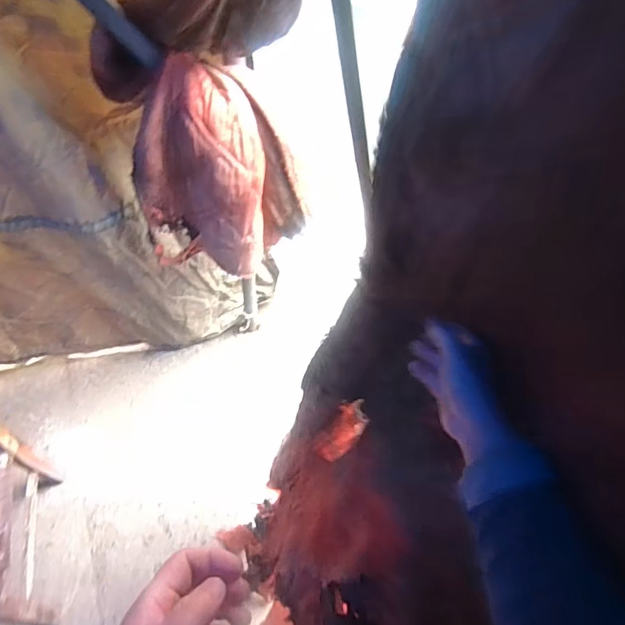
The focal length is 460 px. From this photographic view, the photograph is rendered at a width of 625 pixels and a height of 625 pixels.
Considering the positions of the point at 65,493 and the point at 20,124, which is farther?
the point at 65,493

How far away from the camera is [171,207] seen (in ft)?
3.637

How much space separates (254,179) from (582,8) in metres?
0.822

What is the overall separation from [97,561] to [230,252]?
958 mm

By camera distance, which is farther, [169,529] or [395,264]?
[169,529]

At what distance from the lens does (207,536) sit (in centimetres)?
137.9

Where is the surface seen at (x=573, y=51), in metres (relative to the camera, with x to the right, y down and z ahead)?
(0.164, -0.163, 0.286)

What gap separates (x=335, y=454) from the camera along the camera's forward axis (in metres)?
0.862

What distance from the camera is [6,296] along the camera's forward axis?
1322mm

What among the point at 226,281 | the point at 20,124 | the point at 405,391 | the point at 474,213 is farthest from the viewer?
the point at 226,281

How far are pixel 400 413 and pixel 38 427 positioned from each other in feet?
4.317

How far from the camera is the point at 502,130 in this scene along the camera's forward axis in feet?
1.166

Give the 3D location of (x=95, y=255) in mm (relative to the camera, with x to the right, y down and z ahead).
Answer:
(-579, -151, 1220)

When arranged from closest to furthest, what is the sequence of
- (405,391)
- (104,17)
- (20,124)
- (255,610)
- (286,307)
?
(405,391), (104,17), (20,124), (255,610), (286,307)

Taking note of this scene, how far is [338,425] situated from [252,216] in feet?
1.770

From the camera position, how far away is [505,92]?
0.339 metres

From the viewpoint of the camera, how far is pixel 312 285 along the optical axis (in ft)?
5.624

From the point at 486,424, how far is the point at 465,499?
0.235ft

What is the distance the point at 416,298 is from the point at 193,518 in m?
1.162

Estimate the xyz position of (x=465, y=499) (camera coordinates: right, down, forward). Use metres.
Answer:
(0.143, 0.175, 0.428)

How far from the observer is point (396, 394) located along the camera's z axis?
707mm

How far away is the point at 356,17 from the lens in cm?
98.3
